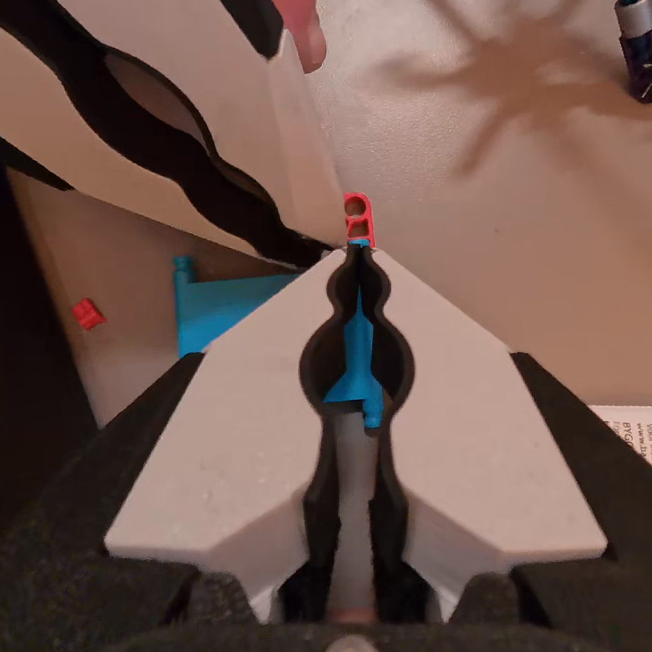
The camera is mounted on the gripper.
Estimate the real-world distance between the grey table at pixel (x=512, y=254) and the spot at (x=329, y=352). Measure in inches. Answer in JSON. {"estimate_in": 3.3}
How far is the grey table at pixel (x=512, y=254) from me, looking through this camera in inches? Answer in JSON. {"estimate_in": 6.2}
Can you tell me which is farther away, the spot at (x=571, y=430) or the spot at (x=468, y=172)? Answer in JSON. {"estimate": "spot at (x=468, y=172)"}
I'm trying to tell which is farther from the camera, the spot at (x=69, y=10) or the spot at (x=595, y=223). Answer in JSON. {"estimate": "spot at (x=595, y=223)"}
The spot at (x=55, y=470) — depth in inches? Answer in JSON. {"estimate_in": 6.1}
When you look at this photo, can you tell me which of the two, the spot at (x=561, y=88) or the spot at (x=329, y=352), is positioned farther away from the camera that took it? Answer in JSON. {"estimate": "spot at (x=561, y=88)"}
